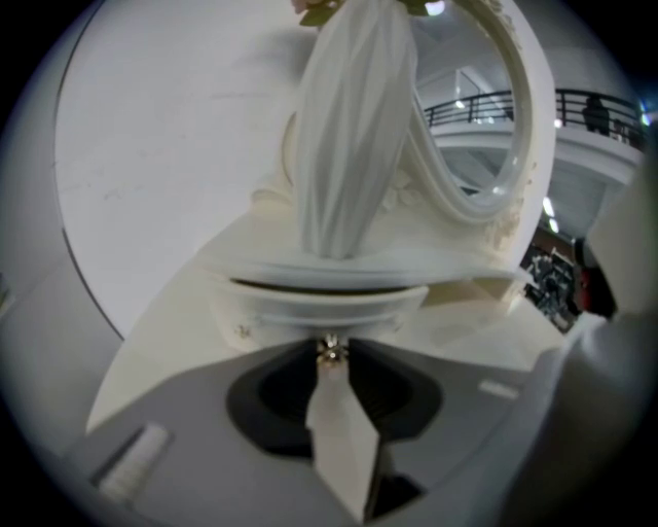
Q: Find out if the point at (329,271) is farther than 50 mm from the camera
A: Yes.
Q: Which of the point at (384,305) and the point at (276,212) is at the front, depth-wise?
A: The point at (384,305).
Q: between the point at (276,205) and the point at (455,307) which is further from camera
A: The point at (455,307).
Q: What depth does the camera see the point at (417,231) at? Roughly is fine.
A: 245 mm.
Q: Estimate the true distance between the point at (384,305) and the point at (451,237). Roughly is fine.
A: 271 mm.
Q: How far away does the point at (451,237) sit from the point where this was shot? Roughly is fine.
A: 265 mm.
